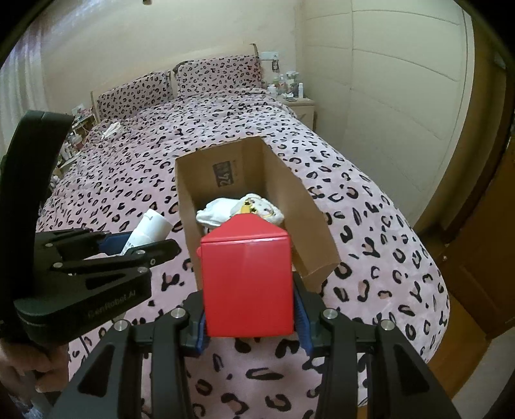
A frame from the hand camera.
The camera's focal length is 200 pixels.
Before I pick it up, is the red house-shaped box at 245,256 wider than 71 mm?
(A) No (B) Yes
(A)
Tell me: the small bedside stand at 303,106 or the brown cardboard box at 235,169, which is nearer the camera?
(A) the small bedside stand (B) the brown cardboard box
(B)
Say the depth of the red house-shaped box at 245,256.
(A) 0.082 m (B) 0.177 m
(A)
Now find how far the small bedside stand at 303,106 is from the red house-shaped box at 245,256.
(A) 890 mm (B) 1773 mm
(B)
